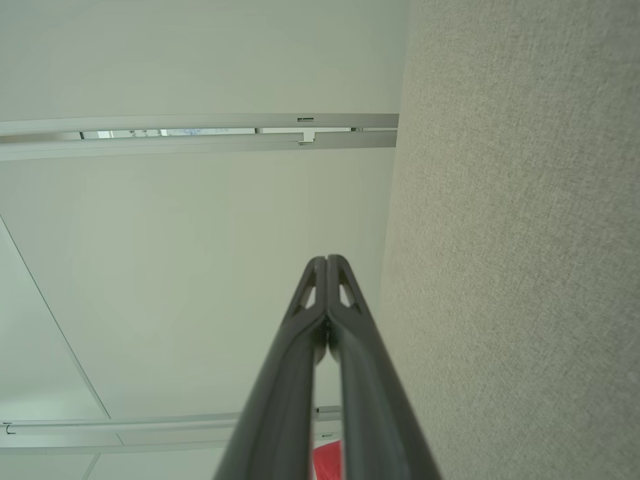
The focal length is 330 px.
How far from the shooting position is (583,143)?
150 mm

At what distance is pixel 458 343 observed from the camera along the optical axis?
27.1 centimetres

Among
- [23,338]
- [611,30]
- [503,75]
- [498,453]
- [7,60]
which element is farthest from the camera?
[23,338]

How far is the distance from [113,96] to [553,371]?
0.845 meters

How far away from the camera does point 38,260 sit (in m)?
0.823

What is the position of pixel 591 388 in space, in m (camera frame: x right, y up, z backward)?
(0.131, -0.072, -0.155)

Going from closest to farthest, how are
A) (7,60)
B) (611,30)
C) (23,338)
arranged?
(611,30) < (7,60) < (23,338)

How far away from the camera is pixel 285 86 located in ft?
2.280

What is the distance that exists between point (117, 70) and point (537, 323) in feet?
2.686

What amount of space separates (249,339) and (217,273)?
0.843 ft

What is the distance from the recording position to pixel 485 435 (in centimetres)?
24.1

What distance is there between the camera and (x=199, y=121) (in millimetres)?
711

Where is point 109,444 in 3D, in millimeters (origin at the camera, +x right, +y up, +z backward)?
(-774, -753, -1166)

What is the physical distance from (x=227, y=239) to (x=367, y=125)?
447 millimetres

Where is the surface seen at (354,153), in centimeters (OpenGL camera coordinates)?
(8.0, 20.4, -77.2)

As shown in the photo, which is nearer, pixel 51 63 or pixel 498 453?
pixel 498 453

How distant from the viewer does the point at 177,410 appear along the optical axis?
114.3 cm

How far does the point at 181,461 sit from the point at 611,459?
1389 millimetres

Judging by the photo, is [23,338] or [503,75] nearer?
[503,75]

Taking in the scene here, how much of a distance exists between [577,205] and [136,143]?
79.3 centimetres

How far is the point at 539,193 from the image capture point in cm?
17.8

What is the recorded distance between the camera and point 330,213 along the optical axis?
0.840 metres

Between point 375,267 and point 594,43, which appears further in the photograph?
point 375,267
